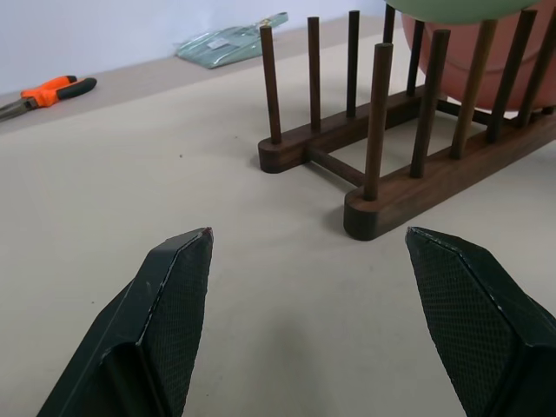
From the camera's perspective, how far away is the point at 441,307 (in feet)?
0.28

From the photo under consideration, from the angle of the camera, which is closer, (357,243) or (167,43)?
(357,243)

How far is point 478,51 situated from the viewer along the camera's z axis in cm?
18.0

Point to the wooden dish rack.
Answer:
(408, 166)

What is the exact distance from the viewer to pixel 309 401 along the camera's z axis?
0.368ft

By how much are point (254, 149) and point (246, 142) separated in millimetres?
16

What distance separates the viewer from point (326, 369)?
0.398 feet

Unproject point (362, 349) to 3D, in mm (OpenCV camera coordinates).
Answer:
(31, 51, 127)

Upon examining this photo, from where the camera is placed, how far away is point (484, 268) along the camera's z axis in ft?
0.23

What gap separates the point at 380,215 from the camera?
0.18 meters

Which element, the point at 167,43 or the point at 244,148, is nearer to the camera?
the point at 244,148

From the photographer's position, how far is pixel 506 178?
214 mm

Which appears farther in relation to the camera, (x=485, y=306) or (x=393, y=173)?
(x=393, y=173)

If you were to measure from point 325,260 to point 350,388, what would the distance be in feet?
0.21

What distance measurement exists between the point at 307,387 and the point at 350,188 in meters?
0.14

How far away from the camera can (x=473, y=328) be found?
70mm

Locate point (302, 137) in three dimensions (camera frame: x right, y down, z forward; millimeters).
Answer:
(19, -54, 255)

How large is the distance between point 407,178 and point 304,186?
66 millimetres
